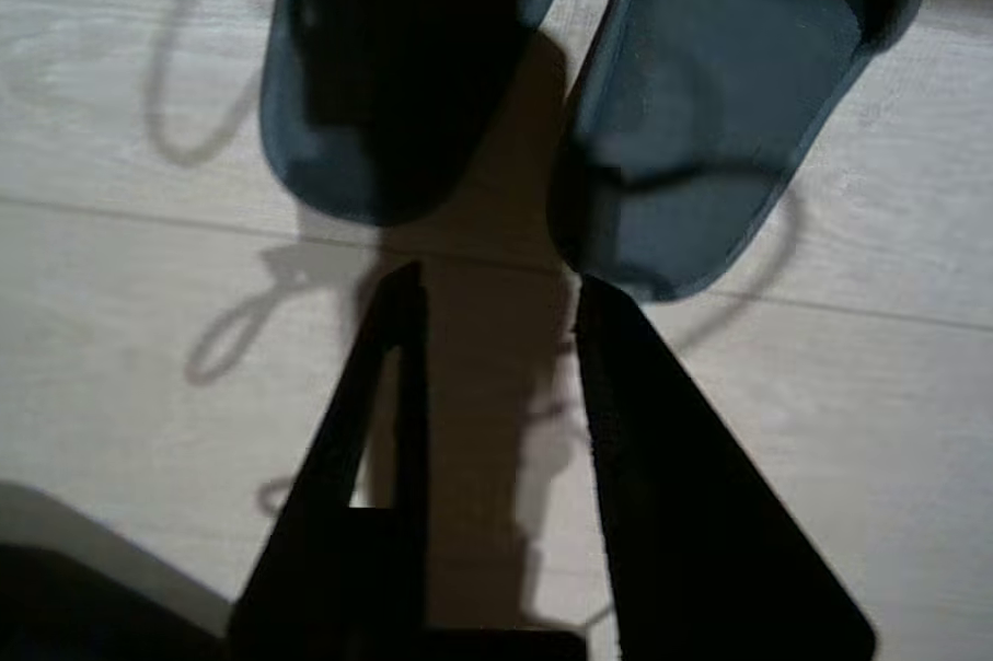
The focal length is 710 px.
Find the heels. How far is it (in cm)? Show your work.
Location: (403, 55)
Endpoints: (267, 43), (510, 79)
Size in pixels = sqrt((510 - 267)^2 + (79 - 43)^2) = 246 px
True size ≈ 8.5 cm
Depth = focal length * true size / size in pixels = 710 * 8.5 / 246 = 24.5 cm
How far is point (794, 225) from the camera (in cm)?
28.5
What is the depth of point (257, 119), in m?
0.264
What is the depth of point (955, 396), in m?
0.334
